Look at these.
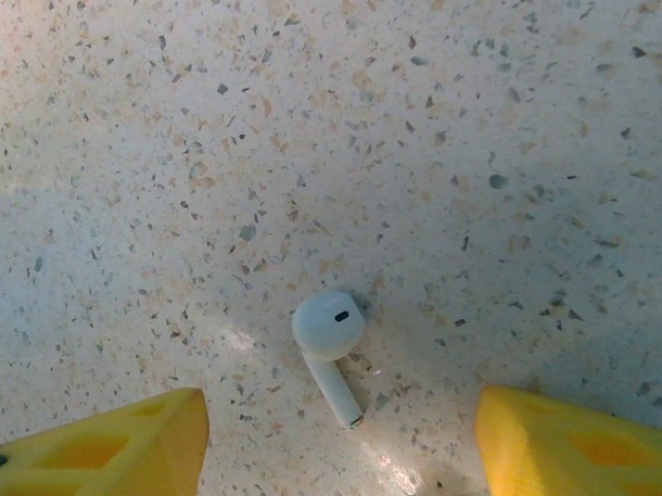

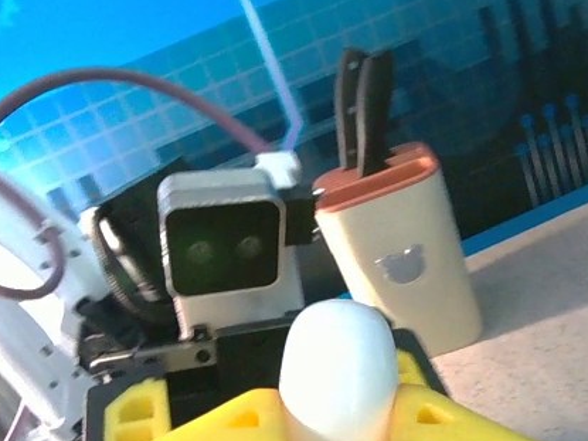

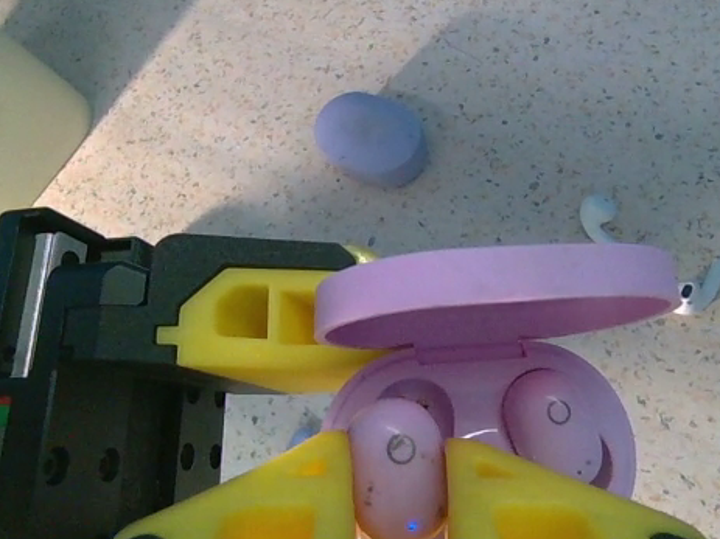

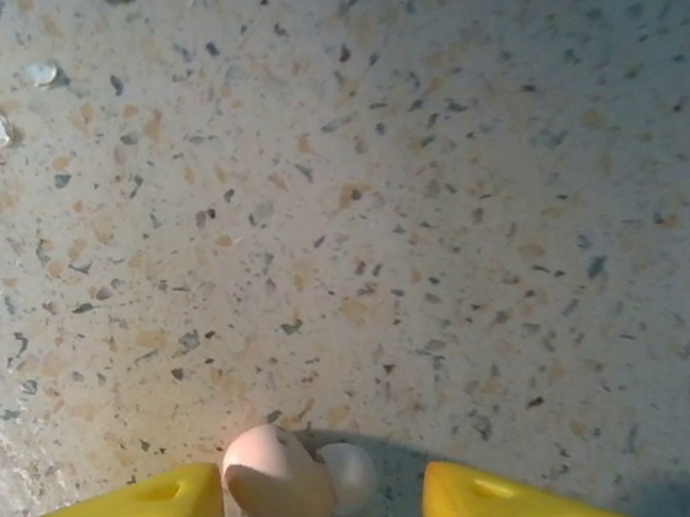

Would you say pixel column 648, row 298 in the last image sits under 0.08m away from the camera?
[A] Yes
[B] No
B
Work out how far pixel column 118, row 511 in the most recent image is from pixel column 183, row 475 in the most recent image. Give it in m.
0.013m
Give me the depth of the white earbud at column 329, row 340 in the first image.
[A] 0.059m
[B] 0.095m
B
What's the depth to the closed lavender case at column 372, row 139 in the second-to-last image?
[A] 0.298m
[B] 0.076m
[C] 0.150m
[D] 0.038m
A
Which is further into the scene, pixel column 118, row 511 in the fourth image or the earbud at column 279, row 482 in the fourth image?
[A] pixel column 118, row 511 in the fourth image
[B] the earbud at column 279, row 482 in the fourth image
B
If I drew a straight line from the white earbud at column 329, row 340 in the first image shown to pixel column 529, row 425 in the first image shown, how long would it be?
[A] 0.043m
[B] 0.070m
A
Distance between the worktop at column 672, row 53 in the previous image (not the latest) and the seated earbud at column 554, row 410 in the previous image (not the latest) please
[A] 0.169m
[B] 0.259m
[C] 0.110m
B
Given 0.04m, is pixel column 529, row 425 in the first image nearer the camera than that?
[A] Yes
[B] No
B
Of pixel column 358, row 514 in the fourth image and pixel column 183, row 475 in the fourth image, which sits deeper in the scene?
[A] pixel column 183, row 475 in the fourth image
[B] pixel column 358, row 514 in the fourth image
B
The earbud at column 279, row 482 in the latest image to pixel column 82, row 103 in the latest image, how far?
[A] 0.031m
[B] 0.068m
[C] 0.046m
B
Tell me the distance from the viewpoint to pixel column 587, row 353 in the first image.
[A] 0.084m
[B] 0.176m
A
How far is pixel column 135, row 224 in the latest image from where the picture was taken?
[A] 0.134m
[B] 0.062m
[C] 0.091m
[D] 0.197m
C
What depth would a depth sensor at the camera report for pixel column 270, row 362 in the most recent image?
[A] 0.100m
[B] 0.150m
A
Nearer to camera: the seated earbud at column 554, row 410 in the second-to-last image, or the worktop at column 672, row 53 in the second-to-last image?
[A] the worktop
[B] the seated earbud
B
